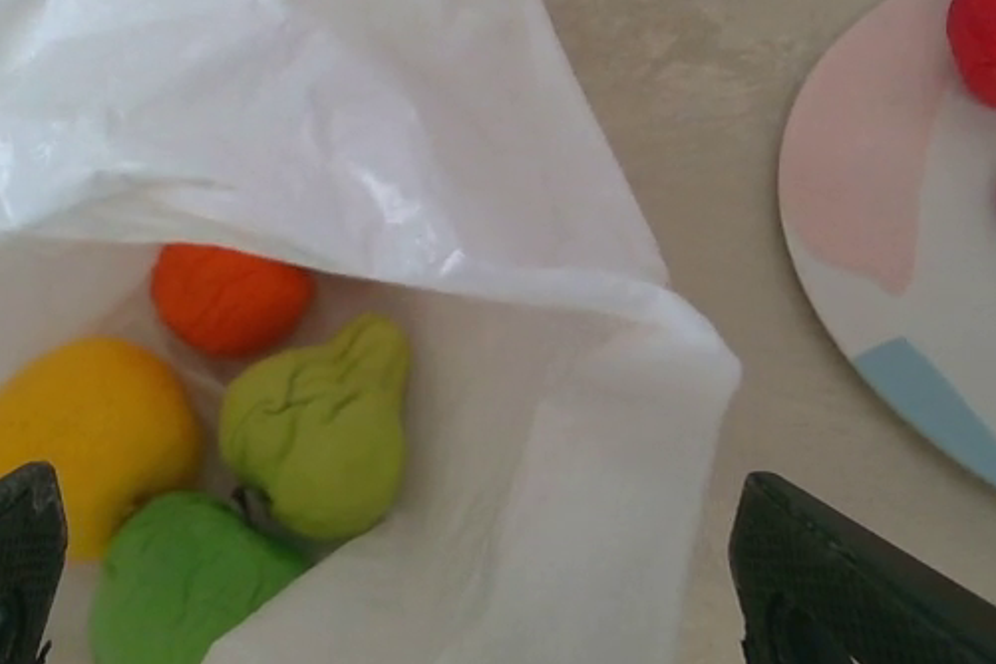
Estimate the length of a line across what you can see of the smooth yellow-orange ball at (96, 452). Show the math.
Actual size ≈ 6.4 cm
Endpoints: (27, 366), (138, 504)
Size in pixels = √((138 − 27)² + (504 − 366)²) = 177 px
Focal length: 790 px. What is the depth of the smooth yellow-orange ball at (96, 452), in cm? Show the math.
Depth = focal length × actual size ÷ size in pixels = 790 × 6.4 ÷ 177 = 28.6 cm
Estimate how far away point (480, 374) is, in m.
0.31
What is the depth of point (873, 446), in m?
0.26
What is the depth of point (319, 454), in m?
0.26
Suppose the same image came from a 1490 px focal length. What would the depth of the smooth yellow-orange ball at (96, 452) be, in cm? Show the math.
Depth = focal length × actual size ÷ size in pixels = 1490 × 6.4 ÷ 177 = 53.9 cm
